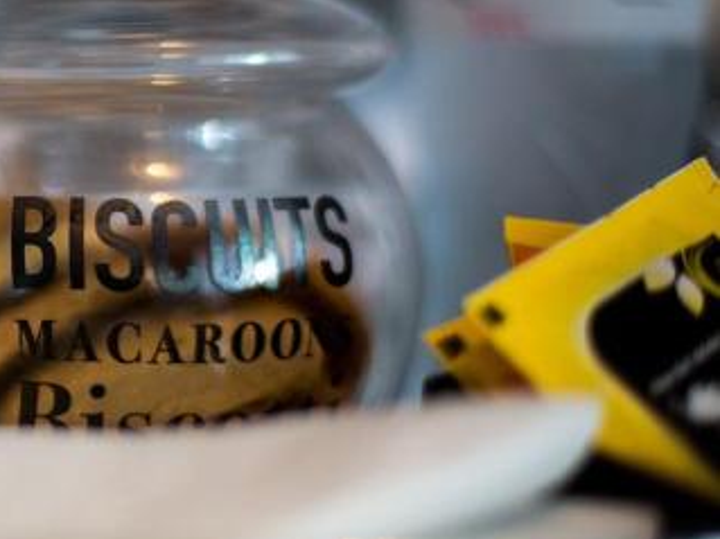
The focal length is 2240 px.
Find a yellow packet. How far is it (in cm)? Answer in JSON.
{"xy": [472, 339], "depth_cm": 44.5}
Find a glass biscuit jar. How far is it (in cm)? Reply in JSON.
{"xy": [113, 188], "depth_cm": 51.5}
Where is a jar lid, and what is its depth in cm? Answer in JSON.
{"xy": [118, 3], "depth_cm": 52.7}
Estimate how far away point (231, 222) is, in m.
0.511
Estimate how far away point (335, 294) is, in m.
0.519
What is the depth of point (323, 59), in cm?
53.4
